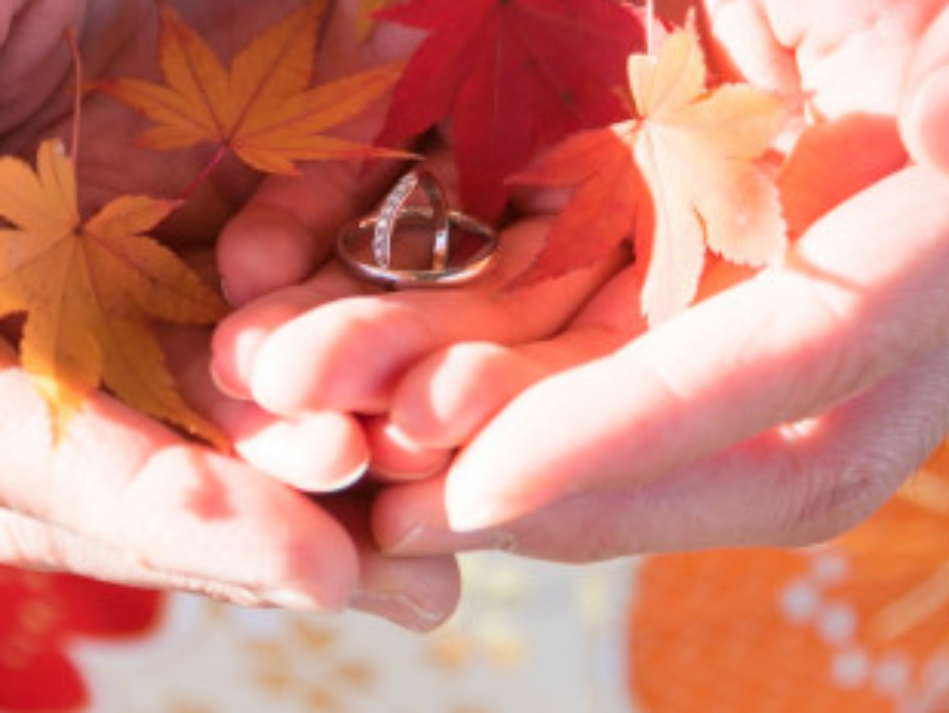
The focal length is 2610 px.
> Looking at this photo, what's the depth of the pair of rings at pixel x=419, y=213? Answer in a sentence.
In camera coordinates, the pair of rings at pixel x=419, y=213 has a depth of 32.8 cm.
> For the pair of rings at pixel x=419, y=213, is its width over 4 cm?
no
